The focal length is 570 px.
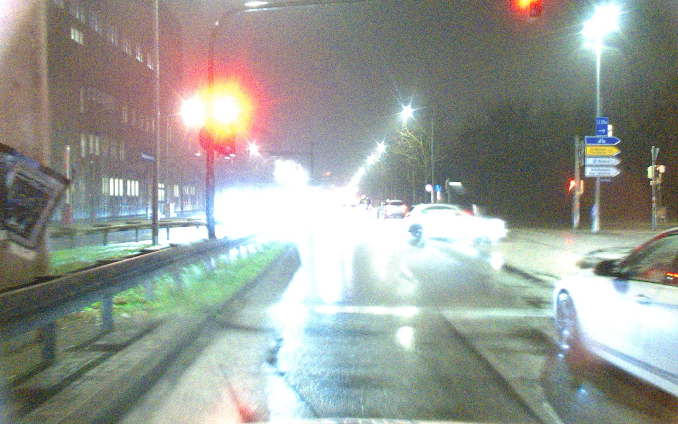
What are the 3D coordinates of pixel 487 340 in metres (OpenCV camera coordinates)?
(1.68, 1.48, 6.70)

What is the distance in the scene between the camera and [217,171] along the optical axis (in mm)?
12100

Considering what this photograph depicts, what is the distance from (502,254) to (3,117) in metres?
15.2

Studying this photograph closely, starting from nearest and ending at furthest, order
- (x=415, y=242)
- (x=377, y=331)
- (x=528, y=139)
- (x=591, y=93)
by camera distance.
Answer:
1. (x=377, y=331)
2. (x=415, y=242)
3. (x=591, y=93)
4. (x=528, y=139)

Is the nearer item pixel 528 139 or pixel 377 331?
pixel 377 331

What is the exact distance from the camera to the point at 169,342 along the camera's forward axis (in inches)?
234

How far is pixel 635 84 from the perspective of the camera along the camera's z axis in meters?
28.1

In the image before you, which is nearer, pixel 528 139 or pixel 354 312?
pixel 354 312

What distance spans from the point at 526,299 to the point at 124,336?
650cm

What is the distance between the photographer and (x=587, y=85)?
1131 inches

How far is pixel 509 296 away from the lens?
33.0 ft

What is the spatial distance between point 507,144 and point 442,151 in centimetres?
1565

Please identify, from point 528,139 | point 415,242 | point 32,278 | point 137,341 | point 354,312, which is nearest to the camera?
point 32,278

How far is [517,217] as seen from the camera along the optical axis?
54775 mm

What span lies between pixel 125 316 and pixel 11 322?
10.3ft

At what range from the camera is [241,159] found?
1214 cm

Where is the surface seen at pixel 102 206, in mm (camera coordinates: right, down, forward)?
(-23961, -183, 56342)

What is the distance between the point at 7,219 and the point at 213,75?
7.45 m

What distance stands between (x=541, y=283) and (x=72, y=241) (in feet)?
39.5

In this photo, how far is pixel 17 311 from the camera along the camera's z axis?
3.68 meters

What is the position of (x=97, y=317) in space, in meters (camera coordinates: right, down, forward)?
(-2.90, 1.23, 6.71)

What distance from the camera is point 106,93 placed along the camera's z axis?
6111 centimetres

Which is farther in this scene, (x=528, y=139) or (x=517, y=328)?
(x=528, y=139)
